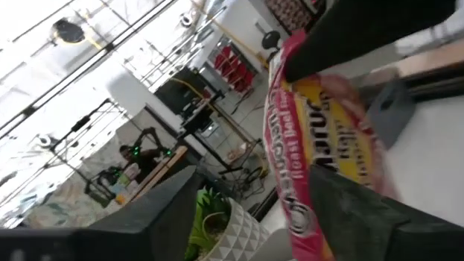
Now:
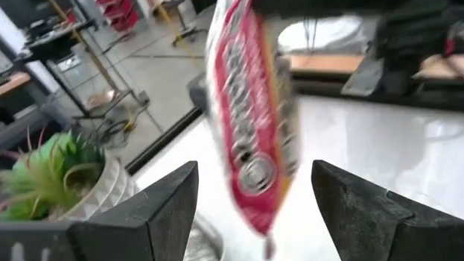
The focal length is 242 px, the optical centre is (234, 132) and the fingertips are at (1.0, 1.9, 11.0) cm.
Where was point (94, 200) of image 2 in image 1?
[226, 243]
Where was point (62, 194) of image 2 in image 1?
[203, 239]
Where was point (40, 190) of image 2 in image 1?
[189, 236]
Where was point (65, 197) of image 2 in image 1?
[206, 241]
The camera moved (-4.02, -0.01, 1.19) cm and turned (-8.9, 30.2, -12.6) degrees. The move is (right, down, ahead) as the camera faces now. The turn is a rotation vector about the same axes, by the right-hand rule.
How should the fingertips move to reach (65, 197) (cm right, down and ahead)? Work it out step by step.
Match in image 1: (206, 241)
Lens distortion: small, but the shift is too small to rely on once the turn is undone
Depth by eye ≈ 24.9 cm
Right of the camera ≈ -17.6 cm
Down from the camera ≈ 6.7 cm
Offset = (right, down, depth) − fingertips = (-17.6, 6.7, 24.9) − (1.0, 1.9, 11.0) = (-18.6, 4.8, 13.9) cm
Is that point where the fingertips would close? no
